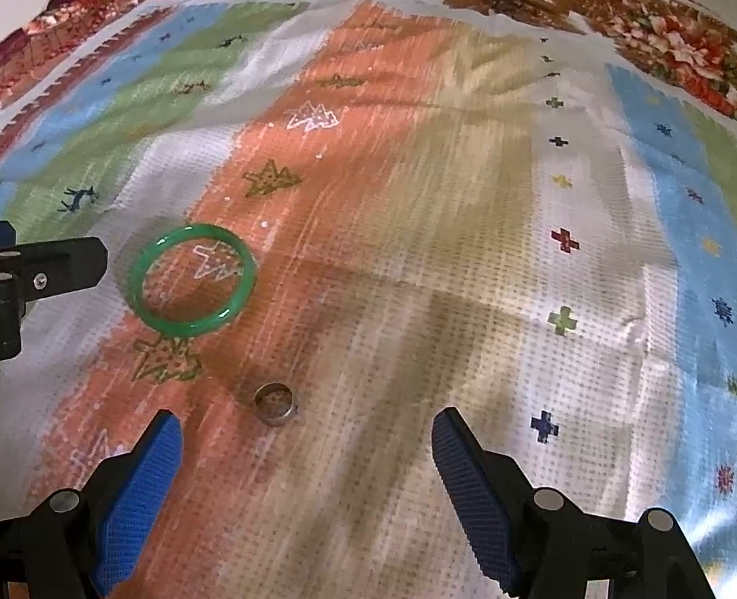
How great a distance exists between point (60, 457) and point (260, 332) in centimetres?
12.6

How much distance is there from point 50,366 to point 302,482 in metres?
0.156

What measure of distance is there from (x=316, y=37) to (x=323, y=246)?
0.282 meters

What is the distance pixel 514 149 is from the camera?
11.13 inches

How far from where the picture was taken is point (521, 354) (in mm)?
197

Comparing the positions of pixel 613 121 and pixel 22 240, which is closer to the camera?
pixel 22 240

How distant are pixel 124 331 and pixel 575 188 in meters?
0.299

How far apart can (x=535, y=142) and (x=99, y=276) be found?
0.983 ft

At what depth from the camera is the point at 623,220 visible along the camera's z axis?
24.4cm

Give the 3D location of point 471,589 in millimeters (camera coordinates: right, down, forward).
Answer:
(48, 119, 141)

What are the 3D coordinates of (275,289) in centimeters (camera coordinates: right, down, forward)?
(-4.9, -0.5, 21.7)

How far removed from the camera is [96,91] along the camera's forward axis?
0.343 metres

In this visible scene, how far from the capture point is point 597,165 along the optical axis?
277mm

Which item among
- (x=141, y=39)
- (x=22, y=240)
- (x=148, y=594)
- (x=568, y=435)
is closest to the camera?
(x=148, y=594)

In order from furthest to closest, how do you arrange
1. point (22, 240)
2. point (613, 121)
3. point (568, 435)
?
1. point (613, 121)
2. point (22, 240)
3. point (568, 435)

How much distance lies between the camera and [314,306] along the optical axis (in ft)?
0.692

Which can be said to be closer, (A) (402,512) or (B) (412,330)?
(A) (402,512)

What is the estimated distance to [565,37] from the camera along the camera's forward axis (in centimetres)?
41.9

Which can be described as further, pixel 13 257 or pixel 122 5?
pixel 122 5

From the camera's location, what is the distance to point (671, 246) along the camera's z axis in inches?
9.25

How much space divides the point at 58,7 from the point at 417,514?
1029 mm

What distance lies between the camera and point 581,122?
308 mm

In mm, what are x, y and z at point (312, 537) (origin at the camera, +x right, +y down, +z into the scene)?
(-21, 99, 153)
